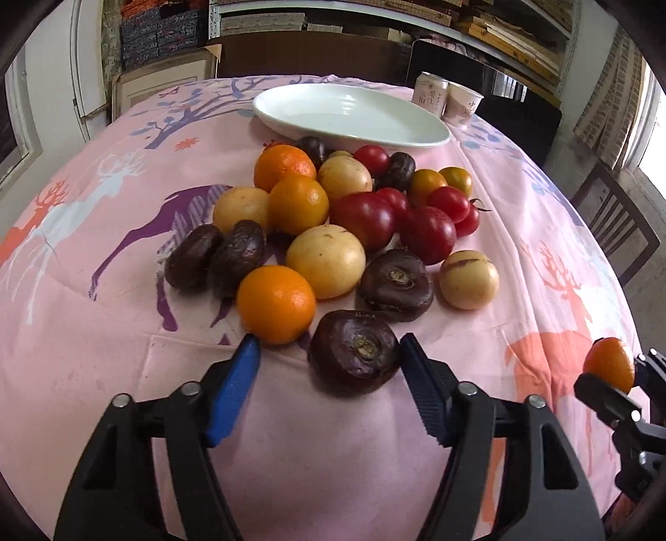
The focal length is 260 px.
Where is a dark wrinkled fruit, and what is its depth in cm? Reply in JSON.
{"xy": [352, 352], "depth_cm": 10.6}
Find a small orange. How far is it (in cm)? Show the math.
Location: (276, 305)
Opposite edges: (249, 273), (301, 334)
Size in the image = √((301 - 249)² + (334 - 273)²) = 80 px
True size ≈ 3.6 cm
Depth = focal length × true size / size in the image = 260 × 3.6 / 80 = 11.7 cm
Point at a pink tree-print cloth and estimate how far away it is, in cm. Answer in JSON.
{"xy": [144, 350], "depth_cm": 11.1}
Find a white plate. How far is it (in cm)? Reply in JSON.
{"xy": [348, 117], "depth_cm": 31.6}
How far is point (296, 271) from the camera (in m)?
0.13
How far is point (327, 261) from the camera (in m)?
0.13
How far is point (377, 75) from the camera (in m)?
0.91
